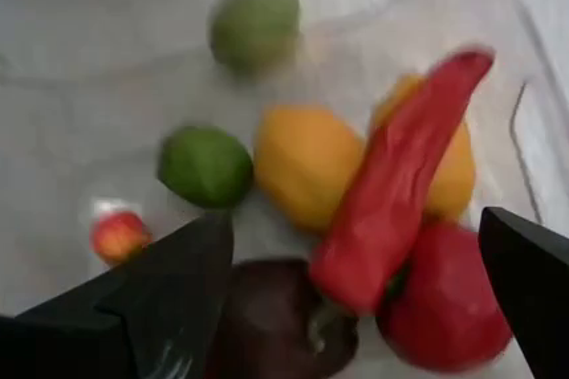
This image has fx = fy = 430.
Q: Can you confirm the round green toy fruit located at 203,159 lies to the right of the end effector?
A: No
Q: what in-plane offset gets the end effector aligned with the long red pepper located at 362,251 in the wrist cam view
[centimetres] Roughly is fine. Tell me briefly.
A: Adjust 1 cm to the right and 4 cm down.
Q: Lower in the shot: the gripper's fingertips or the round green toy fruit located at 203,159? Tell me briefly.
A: In the shot, the gripper's fingertips appear lower than the round green toy fruit located at 203,159.
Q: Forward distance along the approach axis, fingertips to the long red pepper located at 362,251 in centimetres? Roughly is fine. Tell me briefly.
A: Around 5 cm forward.
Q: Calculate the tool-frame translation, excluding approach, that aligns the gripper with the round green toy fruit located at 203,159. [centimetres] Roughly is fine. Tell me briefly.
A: It's 7 cm to the left and 2 cm down.
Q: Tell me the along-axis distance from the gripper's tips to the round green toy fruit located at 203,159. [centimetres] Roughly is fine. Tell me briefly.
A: 11 cm.
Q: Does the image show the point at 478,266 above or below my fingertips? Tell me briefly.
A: The point at 478,266 appears below the fingertips in the image.
